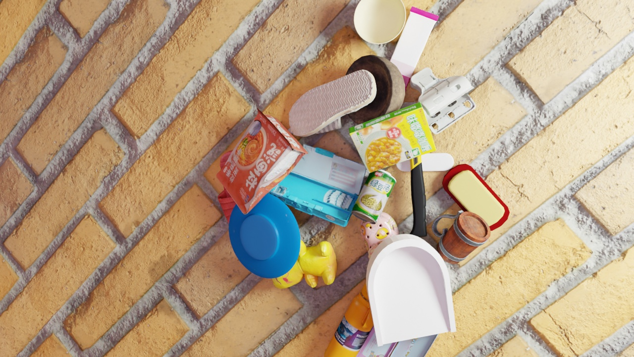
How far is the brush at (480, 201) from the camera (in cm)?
106.9
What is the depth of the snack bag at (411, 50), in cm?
108.5
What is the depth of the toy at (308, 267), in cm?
117.4
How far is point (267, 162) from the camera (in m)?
1.10
